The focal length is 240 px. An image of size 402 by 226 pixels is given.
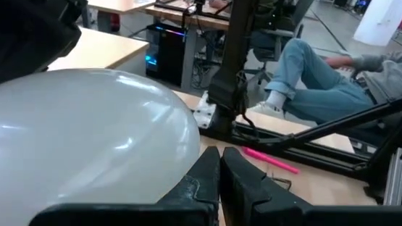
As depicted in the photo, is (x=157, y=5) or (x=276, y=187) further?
(x=157, y=5)

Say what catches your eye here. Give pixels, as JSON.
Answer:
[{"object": "globe", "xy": [74, 144]}]

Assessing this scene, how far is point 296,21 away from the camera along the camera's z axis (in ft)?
6.742

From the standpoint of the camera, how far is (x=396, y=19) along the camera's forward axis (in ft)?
13.164

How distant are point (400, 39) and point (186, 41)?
4.695m

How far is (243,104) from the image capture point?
52.8cm

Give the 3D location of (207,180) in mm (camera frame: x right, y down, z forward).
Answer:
(2, 20, 71)

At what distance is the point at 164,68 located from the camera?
2304mm

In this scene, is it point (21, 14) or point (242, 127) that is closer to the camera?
point (21, 14)

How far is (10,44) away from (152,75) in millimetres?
2344

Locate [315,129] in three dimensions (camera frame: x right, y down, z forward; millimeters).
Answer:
(251, 36, 513)

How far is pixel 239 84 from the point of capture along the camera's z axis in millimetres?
496

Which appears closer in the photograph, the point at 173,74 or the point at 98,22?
the point at 98,22

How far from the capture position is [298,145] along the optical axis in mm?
574

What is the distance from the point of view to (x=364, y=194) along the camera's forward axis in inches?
19.89

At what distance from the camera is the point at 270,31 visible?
2.104m

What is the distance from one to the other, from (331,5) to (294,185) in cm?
604.6

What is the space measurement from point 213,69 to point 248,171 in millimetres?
2847
